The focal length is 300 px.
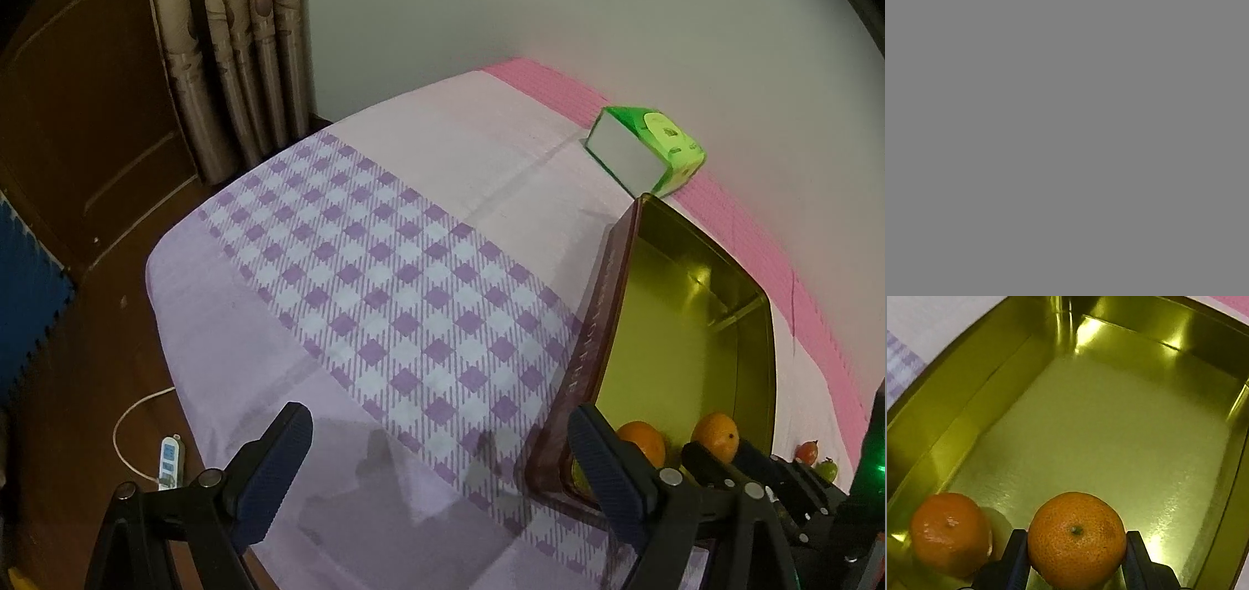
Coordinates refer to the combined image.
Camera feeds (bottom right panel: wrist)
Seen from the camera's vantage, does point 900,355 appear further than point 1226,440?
Yes

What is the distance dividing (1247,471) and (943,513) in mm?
155

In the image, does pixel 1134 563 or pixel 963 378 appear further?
pixel 963 378

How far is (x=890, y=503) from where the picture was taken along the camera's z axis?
0.529ft

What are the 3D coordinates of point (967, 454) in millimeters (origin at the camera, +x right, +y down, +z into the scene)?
(-61, 6, 178)

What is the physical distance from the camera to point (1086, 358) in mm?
213

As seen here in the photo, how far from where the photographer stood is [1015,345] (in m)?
0.211

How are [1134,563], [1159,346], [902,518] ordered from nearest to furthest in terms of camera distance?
1. [1134,563]
2. [902,518]
3. [1159,346]

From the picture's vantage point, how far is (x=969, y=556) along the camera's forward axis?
0.410 ft

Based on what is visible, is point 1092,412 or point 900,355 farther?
point 900,355

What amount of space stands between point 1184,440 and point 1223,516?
53mm

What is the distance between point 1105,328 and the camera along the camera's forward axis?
8.97 inches

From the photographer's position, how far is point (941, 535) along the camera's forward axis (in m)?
0.122

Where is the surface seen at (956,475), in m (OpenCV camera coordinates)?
(-0.066, 0.019, 0.171)

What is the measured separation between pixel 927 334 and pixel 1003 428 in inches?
5.41

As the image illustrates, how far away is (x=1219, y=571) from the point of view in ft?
0.363

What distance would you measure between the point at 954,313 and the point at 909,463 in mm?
164

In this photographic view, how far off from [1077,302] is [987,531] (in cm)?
18.5

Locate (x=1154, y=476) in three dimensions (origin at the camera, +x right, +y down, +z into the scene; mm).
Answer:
(49, 19, 166)

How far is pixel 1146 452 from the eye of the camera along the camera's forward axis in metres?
0.174

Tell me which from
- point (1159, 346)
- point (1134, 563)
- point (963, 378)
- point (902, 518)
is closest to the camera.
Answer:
point (1134, 563)

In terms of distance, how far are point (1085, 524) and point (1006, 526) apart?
0.068 meters

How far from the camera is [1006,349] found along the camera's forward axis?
0.674 feet
